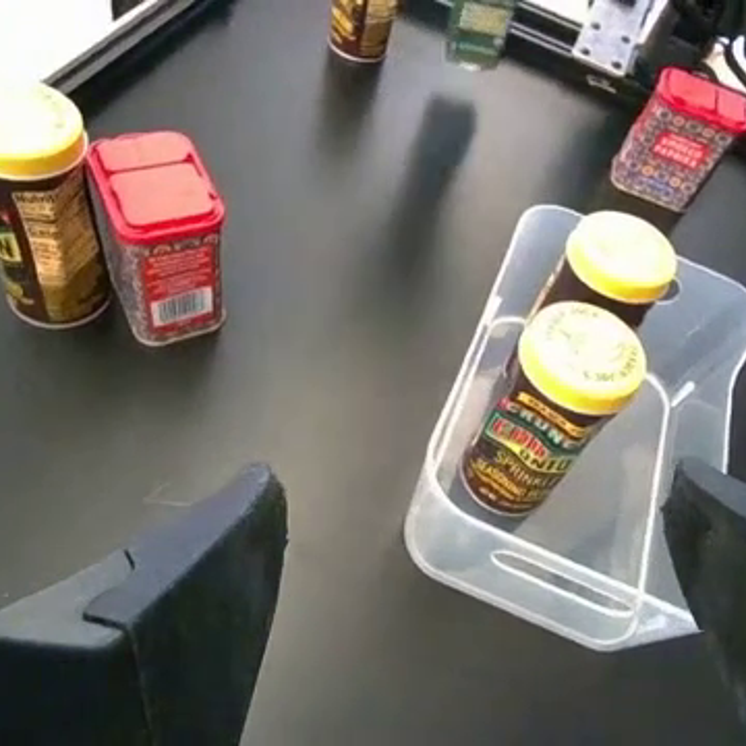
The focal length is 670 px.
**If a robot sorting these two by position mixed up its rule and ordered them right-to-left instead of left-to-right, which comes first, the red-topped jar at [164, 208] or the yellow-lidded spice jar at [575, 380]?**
the yellow-lidded spice jar

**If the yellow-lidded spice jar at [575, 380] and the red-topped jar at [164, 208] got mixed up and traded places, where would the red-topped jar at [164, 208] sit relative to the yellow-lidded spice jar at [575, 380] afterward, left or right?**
right

